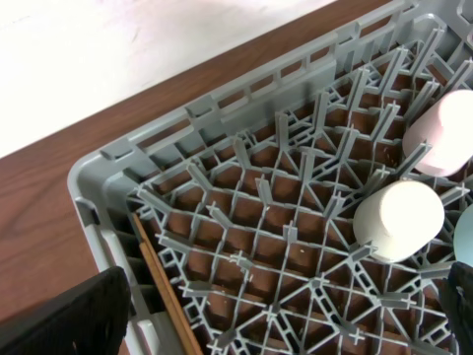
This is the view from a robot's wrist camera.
Question: Compared with the spot now at the image centre, does the white cup at (x=398, y=216) slip out of the picture earlier or later when the camera turns left?
Answer: earlier

Question: If horizontal pixel positions are counted from the image's right edge, is the white cup at (x=398, y=216)'s value smaller or larger than the gripper's?
Answer: smaller

Question: If this photo were flipped upside down, would the pink cup at (x=455, y=126) appear above the white cup at (x=398, y=216)?
Answer: no

